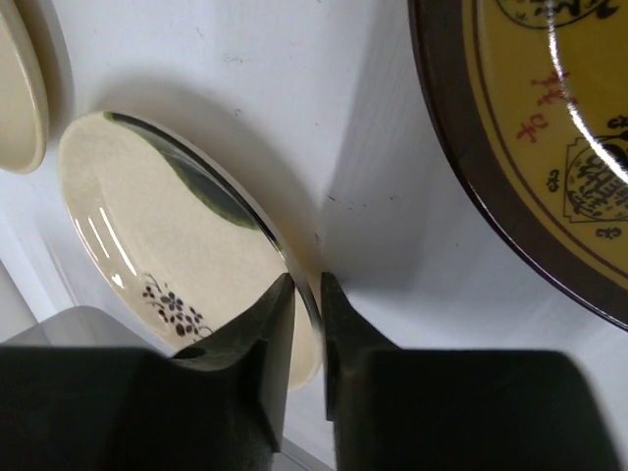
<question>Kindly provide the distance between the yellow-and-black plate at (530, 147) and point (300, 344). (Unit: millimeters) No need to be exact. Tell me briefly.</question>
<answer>121 millimetres</answer>
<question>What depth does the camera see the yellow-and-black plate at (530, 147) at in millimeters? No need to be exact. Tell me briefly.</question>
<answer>It's roughly 80 millimetres from the lens.</answer>
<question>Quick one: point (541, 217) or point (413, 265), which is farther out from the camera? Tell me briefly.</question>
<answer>point (413, 265)</answer>
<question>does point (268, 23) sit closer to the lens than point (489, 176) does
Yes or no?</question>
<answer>no</answer>
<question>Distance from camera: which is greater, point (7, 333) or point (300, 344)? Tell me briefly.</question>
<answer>Probably point (7, 333).</answer>
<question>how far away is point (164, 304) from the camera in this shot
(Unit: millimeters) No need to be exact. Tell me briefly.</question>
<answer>Depth: 219 millimetres.</answer>
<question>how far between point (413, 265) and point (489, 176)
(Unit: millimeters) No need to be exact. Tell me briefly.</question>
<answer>They're about 50 millimetres apart.</answer>
